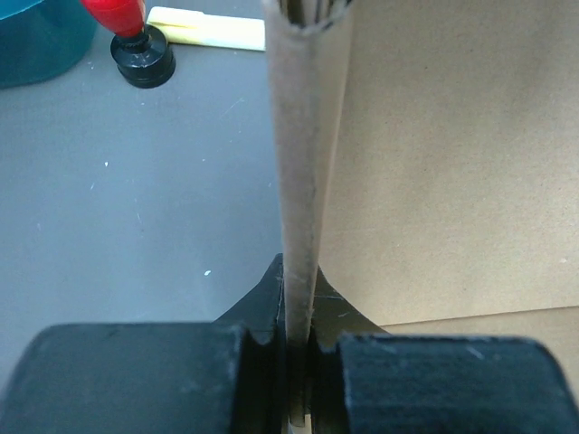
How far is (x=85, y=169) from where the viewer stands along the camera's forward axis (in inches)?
9.53

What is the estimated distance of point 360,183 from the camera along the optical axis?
16.7cm

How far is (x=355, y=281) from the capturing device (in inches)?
7.85

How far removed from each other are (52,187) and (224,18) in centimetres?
17.4

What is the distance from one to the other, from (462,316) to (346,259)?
88 millimetres

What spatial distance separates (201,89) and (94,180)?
0.326ft

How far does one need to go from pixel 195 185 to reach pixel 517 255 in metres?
0.20

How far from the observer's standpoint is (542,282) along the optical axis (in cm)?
20.2

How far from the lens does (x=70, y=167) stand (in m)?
0.24

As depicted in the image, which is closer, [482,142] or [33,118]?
[482,142]

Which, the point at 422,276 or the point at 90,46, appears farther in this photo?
the point at 90,46

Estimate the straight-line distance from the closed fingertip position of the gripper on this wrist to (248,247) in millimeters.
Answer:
83

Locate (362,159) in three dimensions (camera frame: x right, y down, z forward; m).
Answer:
(0.031, -0.026, 0.161)

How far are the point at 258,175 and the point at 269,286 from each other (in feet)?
0.47

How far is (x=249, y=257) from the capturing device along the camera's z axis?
0.23 metres

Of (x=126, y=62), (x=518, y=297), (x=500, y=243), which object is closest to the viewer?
(x=500, y=243)

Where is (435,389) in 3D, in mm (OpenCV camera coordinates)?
(12, 15, 30)

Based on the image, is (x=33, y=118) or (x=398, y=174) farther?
(x=33, y=118)

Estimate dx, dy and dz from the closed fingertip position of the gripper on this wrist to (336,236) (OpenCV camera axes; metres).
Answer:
(0.021, -0.010, 0.031)

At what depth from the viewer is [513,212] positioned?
176 mm

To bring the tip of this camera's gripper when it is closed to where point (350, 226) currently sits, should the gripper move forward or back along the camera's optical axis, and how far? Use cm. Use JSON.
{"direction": "forward", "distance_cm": 2.9}

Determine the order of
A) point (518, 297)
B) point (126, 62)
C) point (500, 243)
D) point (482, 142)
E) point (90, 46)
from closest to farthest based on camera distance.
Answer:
1. point (482, 142)
2. point (500, 243)
3. point (518, 297)
4. point (126, 62)
5. point (90, 46)

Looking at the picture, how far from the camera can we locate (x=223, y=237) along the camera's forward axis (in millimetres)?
229

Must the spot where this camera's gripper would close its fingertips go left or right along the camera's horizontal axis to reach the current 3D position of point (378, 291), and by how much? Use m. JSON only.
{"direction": "right", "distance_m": 0.048}

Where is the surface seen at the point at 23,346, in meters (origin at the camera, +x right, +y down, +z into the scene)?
(-0.161, 0.077, 0.208)

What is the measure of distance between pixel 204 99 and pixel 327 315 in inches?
8.66

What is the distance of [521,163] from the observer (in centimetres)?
16.2
